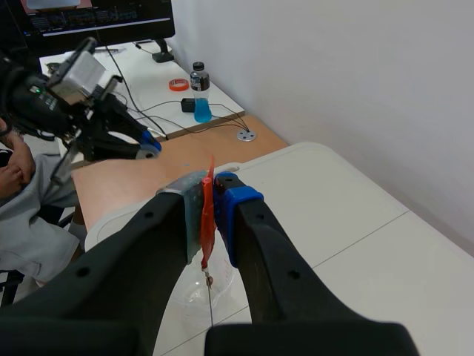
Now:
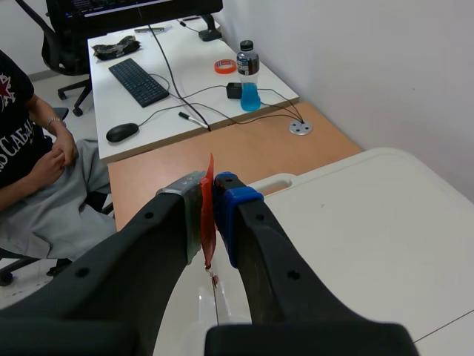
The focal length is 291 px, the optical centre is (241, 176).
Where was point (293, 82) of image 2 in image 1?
[239, 98]
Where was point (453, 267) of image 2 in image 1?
[352, 216]
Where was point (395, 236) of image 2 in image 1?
[314, 200]
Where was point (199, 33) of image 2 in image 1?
[153, 55]
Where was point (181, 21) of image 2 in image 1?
[136, 43]
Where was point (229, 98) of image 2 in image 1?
[183, 111]
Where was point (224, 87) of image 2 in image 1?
[179, 102]
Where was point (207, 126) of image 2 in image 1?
[165, 135]
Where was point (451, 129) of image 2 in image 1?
[356, 129]
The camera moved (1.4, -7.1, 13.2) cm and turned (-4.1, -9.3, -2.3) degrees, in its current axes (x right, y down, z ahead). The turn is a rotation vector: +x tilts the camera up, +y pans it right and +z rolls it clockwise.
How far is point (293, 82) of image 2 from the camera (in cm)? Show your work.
Same point in image 1: (239, 98)
Lens distortion: small
With the camera's turn undone = (239, 98) rotated by (4.1, 9.3, 2.3) degrees = (291, 75)
Shift in y = 75 - 82 = -7 px, too small to triangulate
Depth ~ 105.5 cm
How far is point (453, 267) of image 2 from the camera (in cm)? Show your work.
Same point in image 1: (352, 216)
Lens distortion: small
With the camera's turn undone = (352, 216) rotated by (4.1, 9.3, 2.3) degrees = (408, 203)
Shift in y = 203 - 267 = -64 px
Pixels from centre = 203 - 176 = 27 px
Depth = (focal length * move down - pixels from centre * move ahead) / shift = (291 * (-7.1) - 27 * 13.2) / (-64) = (-2066.1 - 356.4) / (-64) = -2422.5 / (-64) = 37.9 cm
